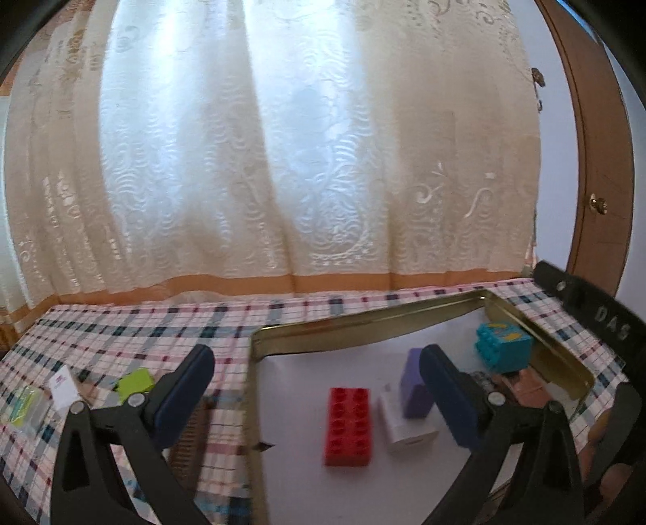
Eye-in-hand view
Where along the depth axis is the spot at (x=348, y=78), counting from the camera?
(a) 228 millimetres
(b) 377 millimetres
a
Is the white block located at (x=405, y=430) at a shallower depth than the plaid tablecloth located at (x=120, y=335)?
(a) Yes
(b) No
a
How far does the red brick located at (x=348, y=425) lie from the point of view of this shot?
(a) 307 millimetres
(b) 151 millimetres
b
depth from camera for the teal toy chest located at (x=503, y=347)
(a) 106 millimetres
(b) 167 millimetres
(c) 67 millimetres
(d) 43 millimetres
b
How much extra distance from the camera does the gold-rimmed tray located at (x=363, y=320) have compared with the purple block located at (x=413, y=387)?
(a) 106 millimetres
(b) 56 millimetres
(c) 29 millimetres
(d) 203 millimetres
a
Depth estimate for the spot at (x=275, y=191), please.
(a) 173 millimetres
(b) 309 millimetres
b
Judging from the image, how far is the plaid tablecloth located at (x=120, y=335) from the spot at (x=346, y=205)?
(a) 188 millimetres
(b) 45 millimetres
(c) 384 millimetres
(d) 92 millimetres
c
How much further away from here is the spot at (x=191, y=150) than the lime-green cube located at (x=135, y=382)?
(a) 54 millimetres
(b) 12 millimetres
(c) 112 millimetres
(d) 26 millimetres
c
